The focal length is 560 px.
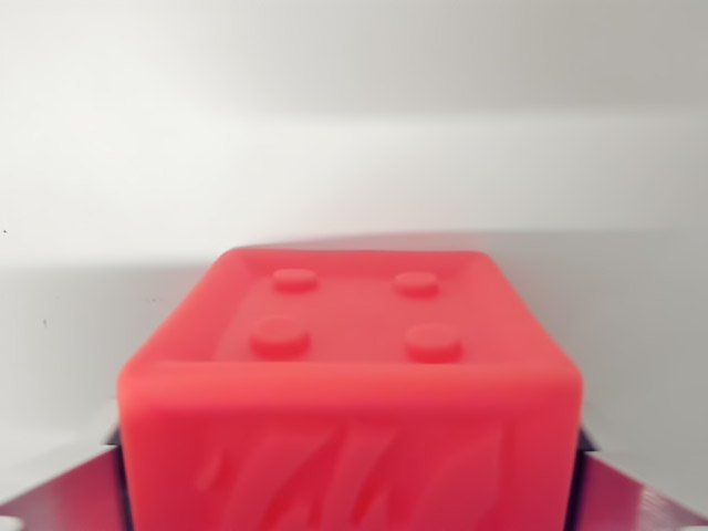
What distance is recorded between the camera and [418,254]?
0.359 ft

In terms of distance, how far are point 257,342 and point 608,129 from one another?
76mm

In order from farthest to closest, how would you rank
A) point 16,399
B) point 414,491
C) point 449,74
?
point 16,399, point 449,74, point 414,491

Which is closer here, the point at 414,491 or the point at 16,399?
the point at 414,491

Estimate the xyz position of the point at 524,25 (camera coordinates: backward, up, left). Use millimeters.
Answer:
(-101, 43, -29)

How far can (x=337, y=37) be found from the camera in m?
0.102

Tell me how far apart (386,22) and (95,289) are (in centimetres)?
7.8

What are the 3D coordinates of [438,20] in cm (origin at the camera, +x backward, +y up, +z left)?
(-10.1, 4.4, -1.4)

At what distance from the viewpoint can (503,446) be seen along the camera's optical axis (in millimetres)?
76

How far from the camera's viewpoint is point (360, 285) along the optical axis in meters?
0.105

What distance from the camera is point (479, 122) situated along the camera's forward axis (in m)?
0.106

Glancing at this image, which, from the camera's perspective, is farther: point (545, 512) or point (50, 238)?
point (50, 238)

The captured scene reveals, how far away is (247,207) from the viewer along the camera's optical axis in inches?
4.37

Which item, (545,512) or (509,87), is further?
(509,87)

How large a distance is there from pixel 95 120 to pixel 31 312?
0.142ft

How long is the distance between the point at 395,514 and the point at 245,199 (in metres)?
0.064

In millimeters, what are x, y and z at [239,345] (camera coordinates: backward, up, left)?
(-83, -12, 18)

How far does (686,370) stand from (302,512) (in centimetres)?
8.9

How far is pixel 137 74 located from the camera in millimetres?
104

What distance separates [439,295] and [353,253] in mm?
20

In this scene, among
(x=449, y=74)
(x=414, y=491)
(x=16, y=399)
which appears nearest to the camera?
(x=414, y=491)

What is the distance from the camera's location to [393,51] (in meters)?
0.103

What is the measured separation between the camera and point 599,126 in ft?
0.349
